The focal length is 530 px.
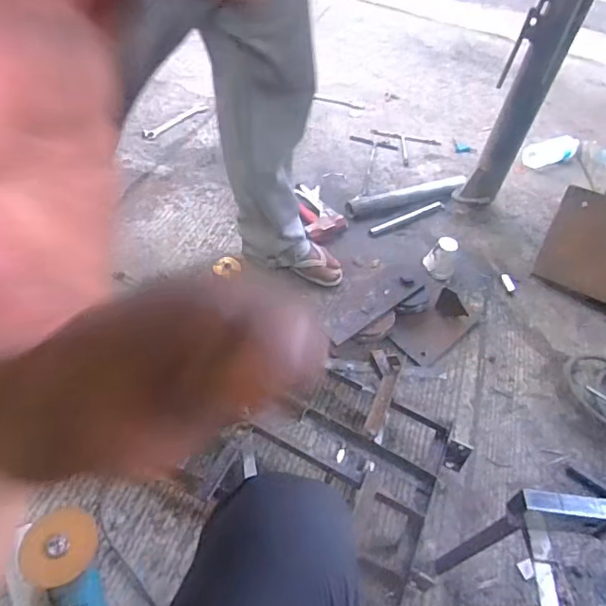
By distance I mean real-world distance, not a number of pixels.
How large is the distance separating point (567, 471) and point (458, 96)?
60.10 inches

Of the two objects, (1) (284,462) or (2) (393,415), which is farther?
(2) (393,415)

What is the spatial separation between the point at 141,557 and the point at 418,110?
170.8 centimetres

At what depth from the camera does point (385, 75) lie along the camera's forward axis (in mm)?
2070

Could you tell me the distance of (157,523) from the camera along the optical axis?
0.906 meters

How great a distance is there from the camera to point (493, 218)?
1543 millimetres

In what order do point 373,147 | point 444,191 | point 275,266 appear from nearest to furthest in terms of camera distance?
point 275,266, point 444,191, point 373,147

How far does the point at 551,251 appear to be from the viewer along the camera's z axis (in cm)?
140.3

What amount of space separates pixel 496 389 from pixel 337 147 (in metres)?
0.935

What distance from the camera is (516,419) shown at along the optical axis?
1.138 m

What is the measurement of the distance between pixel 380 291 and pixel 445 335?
19.0 cm

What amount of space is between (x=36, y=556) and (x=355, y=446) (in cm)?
50.7

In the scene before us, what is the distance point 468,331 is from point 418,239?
324 mm

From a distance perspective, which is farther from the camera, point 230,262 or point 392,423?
point 230,262

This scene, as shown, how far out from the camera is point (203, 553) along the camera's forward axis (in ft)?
1.477

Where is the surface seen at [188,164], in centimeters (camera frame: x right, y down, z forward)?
(-34.5, -41.9, 154.4)

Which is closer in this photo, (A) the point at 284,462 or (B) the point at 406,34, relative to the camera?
(A) the point at 284,462

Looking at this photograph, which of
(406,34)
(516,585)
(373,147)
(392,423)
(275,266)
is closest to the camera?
(516,585)

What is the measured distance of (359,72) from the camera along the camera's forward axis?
6.681 ft

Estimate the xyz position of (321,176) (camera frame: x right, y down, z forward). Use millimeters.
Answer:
(58, -399, 1606)

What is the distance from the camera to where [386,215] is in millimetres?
1474

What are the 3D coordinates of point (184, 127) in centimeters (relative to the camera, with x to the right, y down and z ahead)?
(-39.0, -58.1, 167.3)

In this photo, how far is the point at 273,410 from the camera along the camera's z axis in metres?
1.035
